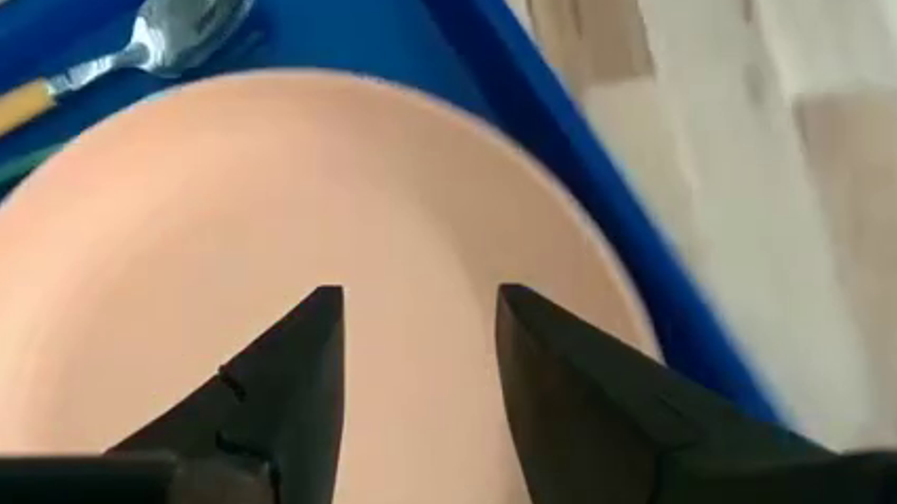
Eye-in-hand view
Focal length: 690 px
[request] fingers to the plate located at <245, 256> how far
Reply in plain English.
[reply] 6.3 inches, roughly.
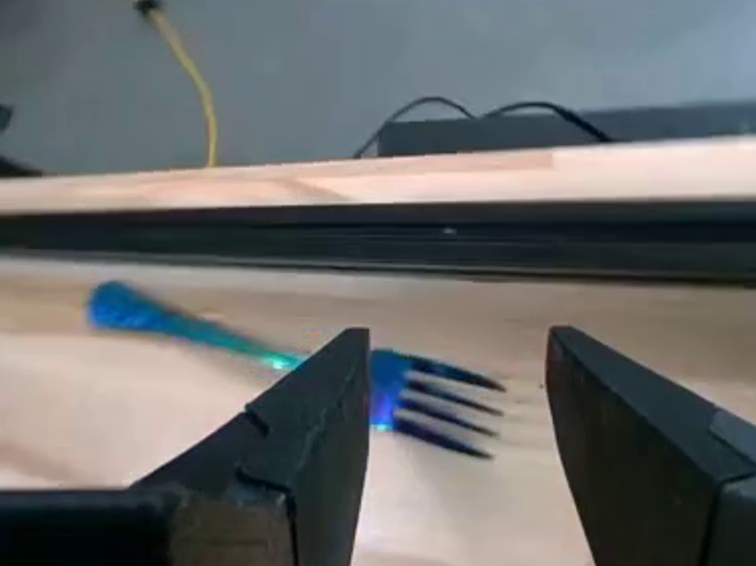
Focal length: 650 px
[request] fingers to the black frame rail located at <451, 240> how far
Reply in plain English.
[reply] 3.6 inches, roughly.
